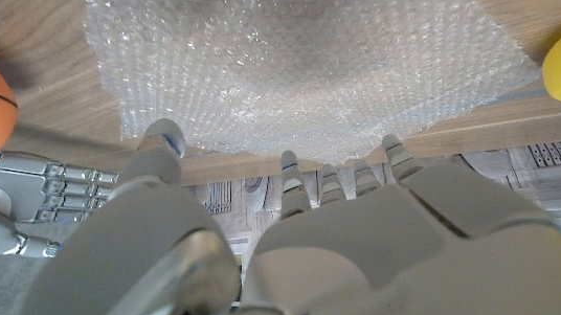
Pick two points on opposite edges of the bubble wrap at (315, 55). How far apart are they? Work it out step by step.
True span: about 40.8 cm
Opposite edges: (97, 55), (525, 55)
Apparent span = 525 - 97 = 428 px
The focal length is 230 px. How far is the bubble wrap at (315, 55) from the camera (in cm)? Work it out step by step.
Depth = focal length * true span / apparent span = 230 * 40.8 / 428 = 21.9 cm
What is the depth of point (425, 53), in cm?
22.5
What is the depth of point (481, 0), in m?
0.174
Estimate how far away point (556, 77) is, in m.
0.205
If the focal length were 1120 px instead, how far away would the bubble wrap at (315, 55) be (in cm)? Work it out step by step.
Depth = focal length * true span / apparent span = 1120 * 40.8 / 428 = 106.8 cm
